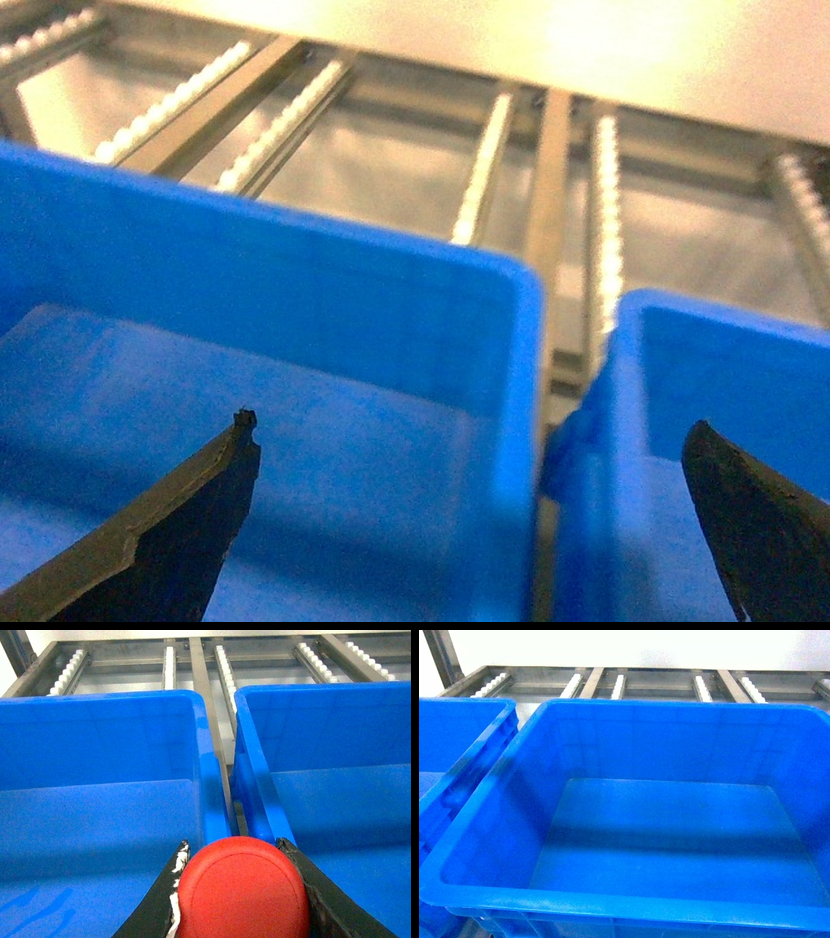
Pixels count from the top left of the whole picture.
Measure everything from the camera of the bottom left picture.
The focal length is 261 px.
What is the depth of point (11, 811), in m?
0.395
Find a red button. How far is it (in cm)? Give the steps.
Location: (243, 889)
Endpoints: (178, 886), (304, 886)
Size in pixels = 304 - 178 = 126 px
Real size ≈ 3.4 cm
Depth = focal length × real size / size in pixels = 261 × 3.4 / 126 = 7.0 cm
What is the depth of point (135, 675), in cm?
86.2
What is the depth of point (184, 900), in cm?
6.6
